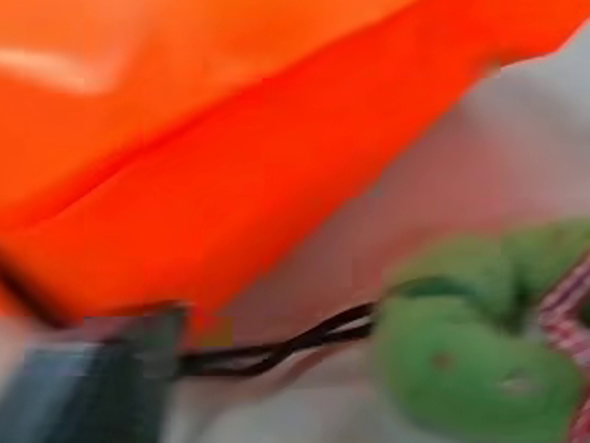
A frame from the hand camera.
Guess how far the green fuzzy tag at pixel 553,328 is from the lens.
13.1 cm.

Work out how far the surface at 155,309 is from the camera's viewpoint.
9.8 cm.

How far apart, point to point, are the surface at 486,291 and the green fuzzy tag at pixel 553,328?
1.5 cm.

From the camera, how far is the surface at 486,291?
13.8 cm.

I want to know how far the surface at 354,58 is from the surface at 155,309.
6.1 cm.

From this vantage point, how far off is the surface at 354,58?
13.3 cm.

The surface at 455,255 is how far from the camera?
14.4 cm.

